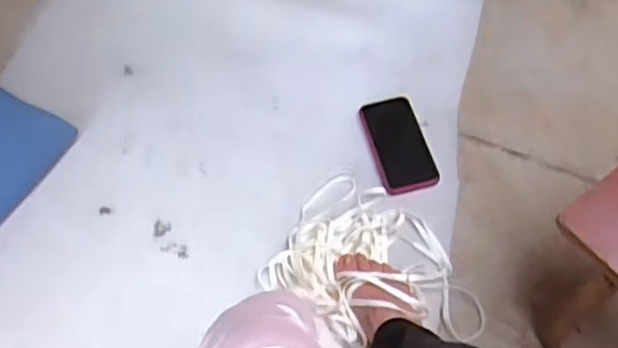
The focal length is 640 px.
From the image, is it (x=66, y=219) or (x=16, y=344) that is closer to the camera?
(x=16, y=344)

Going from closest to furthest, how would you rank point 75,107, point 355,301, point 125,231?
1. point 355,301
2. point 125,231
3. point 75,107

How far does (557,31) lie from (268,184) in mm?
541

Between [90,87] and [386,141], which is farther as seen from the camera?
[90,87]

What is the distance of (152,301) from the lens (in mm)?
857

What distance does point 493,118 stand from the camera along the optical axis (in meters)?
0.985

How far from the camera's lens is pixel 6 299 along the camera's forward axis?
2.856ft

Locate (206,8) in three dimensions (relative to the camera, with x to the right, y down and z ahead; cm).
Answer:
(-18.6, -30.1, 115.5)

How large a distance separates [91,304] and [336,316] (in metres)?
0.336

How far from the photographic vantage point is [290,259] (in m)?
0.857

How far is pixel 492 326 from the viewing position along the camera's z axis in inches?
32.23

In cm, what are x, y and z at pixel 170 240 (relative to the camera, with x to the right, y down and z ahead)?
(-19.7, 9.5, 90.8)

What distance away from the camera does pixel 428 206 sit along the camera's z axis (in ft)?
2.945

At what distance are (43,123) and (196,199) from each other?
0.277 m

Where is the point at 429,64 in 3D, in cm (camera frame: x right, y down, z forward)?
(19.5, -17.6, 102.7)

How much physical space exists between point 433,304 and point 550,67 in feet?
1.477

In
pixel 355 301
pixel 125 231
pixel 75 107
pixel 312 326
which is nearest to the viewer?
pixel 312 326

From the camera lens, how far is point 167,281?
87.2cm

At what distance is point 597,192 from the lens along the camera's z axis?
624 mm

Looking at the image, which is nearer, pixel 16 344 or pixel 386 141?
pixel 16 344

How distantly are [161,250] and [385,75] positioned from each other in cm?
44.6

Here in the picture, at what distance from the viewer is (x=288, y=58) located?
3.529 feet

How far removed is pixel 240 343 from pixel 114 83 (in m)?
0.785
